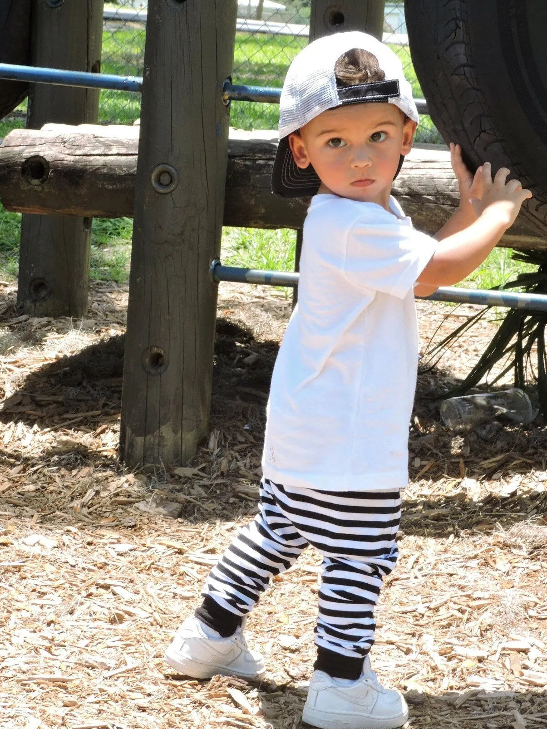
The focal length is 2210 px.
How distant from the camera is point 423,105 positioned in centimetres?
724

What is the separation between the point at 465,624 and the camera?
197 inches

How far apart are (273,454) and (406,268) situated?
21.1 inches

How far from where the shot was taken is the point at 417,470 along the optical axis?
6.71 meters

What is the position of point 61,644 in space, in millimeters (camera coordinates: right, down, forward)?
(-449, 594, 4706)

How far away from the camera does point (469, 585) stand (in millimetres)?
5351

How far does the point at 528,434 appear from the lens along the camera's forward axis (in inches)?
275

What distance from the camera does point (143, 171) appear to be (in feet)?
20.9

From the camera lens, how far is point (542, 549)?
566 cm

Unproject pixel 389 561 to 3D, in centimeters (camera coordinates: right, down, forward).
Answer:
(22, 37, 413)

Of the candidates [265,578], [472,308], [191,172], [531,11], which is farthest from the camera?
[472,308]

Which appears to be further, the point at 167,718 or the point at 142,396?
the point at 142,396

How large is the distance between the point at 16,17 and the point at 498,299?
3420 millimetres

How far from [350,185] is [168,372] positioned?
8.75ft

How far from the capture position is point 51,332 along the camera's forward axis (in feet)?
28.8

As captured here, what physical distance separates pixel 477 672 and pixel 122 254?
7624 millimetres

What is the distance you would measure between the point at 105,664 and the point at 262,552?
445 mm

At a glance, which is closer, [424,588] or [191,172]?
[424,588]

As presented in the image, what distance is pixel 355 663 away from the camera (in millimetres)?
4159

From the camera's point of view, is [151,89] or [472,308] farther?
[472,308]

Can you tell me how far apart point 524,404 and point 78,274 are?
102 inches

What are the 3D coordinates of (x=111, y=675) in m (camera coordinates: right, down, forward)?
(-0.32, 0.62, 4.45)

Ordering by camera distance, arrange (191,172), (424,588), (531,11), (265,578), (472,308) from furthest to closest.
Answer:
(472,308)
(191,172)
(424,588)
(265,578)
(531,11)
